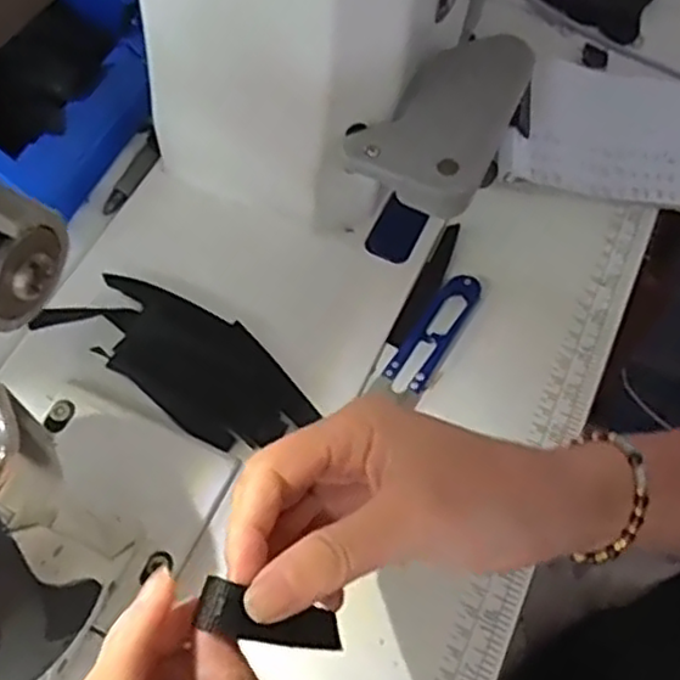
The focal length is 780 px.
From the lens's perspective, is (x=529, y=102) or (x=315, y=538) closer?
(x=315, y=538)

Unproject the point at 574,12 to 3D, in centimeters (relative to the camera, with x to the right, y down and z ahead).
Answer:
(17.2, -24.0, 56.2)

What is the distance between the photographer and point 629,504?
29.6cm

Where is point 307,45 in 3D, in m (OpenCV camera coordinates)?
(-0.015, -0.136, 0.355)

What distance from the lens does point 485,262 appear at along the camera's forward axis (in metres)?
0.463

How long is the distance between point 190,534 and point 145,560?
2.4 cm

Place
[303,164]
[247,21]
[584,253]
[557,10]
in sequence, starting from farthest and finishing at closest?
[557,10], [584,253], [303,164], [247,21]

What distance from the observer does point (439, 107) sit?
40.5 centimetres

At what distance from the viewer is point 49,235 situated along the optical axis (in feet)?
0.355

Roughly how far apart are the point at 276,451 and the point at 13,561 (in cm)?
8.4

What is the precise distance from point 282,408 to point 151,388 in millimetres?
70

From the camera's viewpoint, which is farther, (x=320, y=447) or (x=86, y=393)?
(x=86, y=393)

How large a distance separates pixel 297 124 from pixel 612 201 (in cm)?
20.7

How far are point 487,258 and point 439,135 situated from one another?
3.75 inches

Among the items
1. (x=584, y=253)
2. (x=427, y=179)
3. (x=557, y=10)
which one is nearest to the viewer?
(x=427, y=179)

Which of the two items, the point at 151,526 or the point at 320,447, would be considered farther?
the point at 151,526

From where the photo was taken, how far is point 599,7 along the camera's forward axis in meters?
0.559

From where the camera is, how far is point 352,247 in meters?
0.471

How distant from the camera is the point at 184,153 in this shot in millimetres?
454

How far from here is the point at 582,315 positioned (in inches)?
17.52

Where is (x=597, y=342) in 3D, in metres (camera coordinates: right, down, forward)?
(0.146, 0.001, 0.439)

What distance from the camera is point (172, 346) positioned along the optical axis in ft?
1.353

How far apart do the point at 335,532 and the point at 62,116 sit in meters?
0.325
